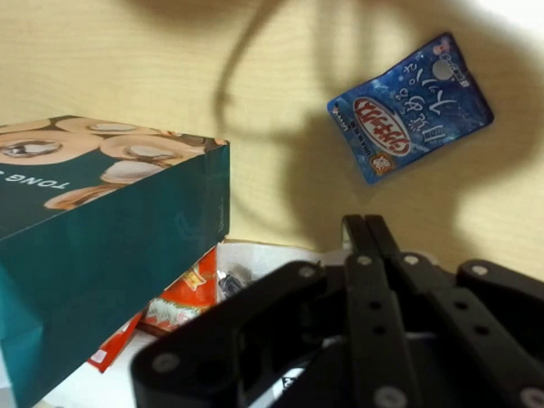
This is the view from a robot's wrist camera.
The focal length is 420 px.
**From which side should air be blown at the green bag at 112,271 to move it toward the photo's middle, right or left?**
left

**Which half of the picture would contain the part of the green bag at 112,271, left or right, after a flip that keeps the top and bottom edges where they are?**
right

